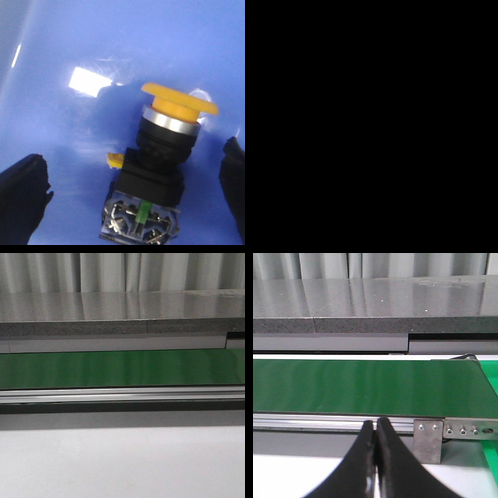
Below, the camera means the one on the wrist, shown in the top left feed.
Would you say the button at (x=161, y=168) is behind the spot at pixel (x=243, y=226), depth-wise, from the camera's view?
yep
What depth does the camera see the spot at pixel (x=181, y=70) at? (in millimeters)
It's about 140 mm away.
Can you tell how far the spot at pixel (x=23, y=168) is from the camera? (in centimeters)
Somewhere near 9.5 cm.
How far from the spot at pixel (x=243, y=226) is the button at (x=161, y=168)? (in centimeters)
Estimated: 4.1 cm.
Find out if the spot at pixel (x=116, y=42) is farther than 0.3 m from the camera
nope
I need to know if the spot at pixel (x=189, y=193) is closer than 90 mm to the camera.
nope
